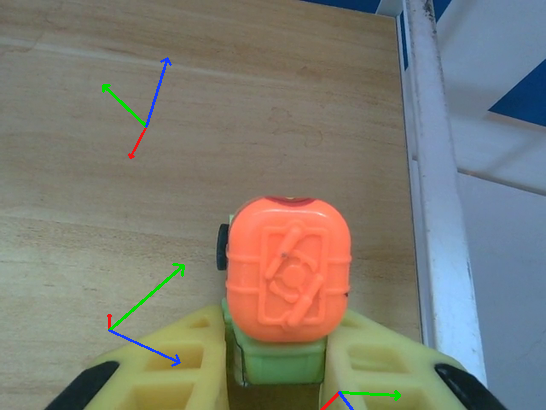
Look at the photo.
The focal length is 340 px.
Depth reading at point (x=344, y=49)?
~0.149 m
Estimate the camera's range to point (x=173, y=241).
~0.106 m
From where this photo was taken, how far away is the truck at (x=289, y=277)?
~0.064 m
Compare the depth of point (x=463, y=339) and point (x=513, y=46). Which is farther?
Point (x=513, y=46)
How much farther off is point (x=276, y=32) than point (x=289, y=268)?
~0.084 m
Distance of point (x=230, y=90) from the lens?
~0.133 m
